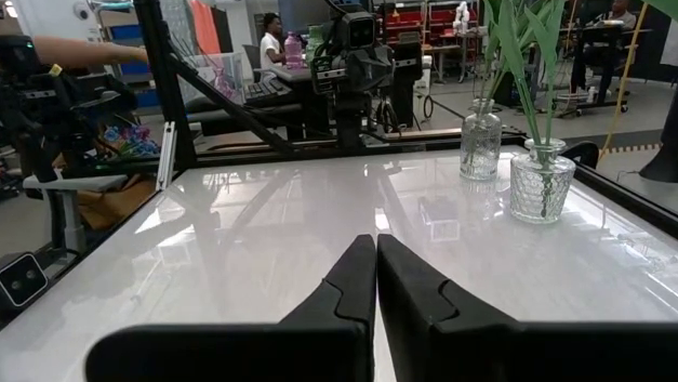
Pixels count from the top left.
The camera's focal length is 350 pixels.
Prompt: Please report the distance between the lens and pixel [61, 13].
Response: 148.3 in

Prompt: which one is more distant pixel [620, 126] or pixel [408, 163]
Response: pixel [620, 126]

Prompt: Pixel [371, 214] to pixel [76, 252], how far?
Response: 16.0 in

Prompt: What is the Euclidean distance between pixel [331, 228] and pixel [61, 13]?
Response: 191.2 in

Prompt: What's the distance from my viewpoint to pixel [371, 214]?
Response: 20.1 in

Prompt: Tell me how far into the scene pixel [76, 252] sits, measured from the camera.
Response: 18.6 in

